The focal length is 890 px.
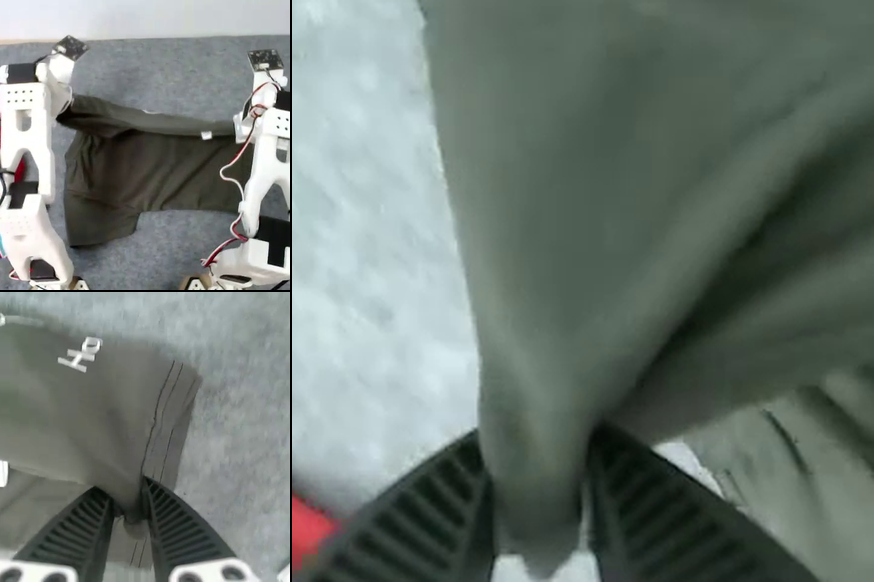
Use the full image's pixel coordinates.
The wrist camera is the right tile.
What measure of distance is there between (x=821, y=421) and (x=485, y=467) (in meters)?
0.102

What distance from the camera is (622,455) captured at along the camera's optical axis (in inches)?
4.92

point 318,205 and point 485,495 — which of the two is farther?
point 318,205

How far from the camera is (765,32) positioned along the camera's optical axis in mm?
181

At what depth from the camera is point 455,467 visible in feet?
0.391

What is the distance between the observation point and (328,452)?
0.232m

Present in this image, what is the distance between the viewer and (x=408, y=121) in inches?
8.34

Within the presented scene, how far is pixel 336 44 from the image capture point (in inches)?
8.28

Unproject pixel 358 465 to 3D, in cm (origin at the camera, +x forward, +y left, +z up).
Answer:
(23.2, 5.8, -4.5)

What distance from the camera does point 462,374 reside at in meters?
0.224

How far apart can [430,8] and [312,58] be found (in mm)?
34

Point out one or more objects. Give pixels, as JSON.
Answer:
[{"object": "olive shirt", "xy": [823, 167]}]

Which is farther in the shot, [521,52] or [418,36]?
[418,36]

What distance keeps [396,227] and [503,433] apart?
10.2 cm

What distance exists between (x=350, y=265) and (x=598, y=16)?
0.087m

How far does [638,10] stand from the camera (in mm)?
182

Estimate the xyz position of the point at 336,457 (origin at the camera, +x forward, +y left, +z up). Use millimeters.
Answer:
(233, 63, -43)
